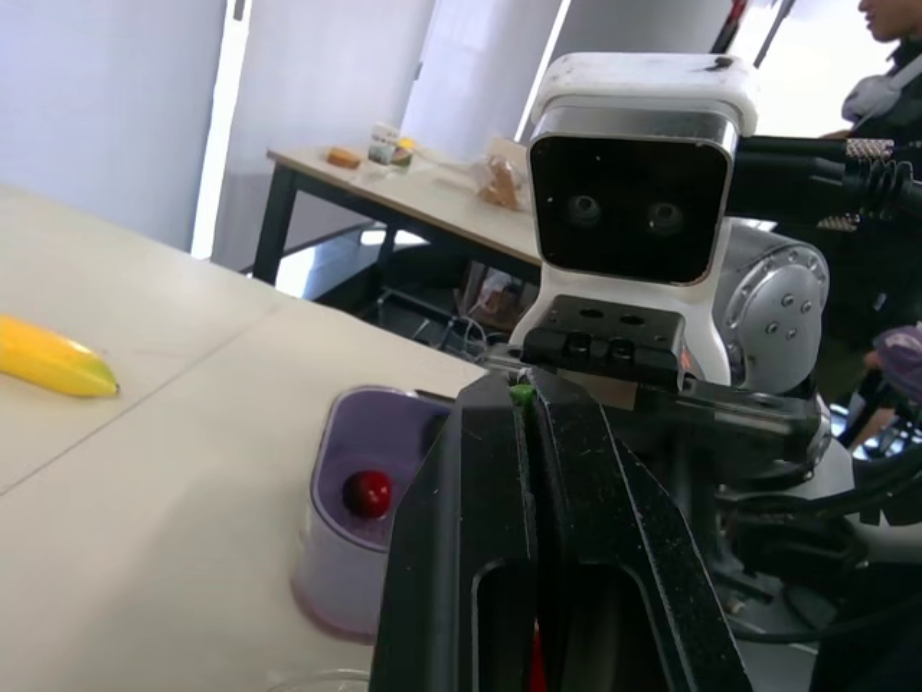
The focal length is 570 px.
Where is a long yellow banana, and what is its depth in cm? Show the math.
Location: (36, 356)
Opposite edges: (46, 388), (65, 338)
Size in the image = √((65 - 46)² + (388 - 338)²) = 53 px
Physical size ≈ 3.5 cm
Distance = focal length × physical size / size in the image = 570 × 3.5 / 53 = 37.6 cm
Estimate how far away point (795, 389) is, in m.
0.239
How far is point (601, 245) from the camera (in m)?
0.138
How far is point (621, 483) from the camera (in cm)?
6.5
